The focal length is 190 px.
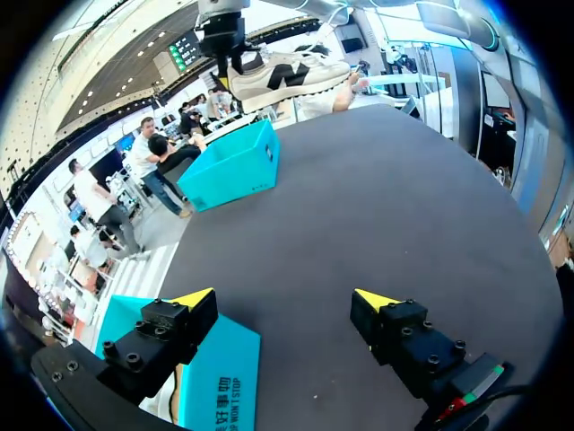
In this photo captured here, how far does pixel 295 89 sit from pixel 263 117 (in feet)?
7.84

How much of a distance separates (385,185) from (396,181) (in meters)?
0.03

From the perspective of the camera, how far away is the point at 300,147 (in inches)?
28.09

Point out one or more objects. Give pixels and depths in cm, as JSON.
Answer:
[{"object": "lifted shoe", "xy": [287, 75], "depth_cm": 31.6}]

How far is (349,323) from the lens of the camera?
9.11 inches

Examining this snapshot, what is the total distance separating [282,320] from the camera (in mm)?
273

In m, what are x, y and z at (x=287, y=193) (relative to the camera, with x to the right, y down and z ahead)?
(0.006, -0.073, 0.515)

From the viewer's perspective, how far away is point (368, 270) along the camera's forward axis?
0.28 m

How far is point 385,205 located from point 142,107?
29.400ft

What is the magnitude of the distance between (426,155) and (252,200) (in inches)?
21.31

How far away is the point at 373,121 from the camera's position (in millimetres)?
691

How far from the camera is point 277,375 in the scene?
20.6 centimetres

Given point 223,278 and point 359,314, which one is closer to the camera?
point 359,314

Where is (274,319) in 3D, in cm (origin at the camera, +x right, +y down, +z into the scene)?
(-1.7, 16.0, 27.8)

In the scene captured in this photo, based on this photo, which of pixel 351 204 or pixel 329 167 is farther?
pixel 329 167

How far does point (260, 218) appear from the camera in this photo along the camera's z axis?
18.75 inches

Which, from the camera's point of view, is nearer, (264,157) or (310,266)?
(310,266)

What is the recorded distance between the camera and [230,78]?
1.041 ft
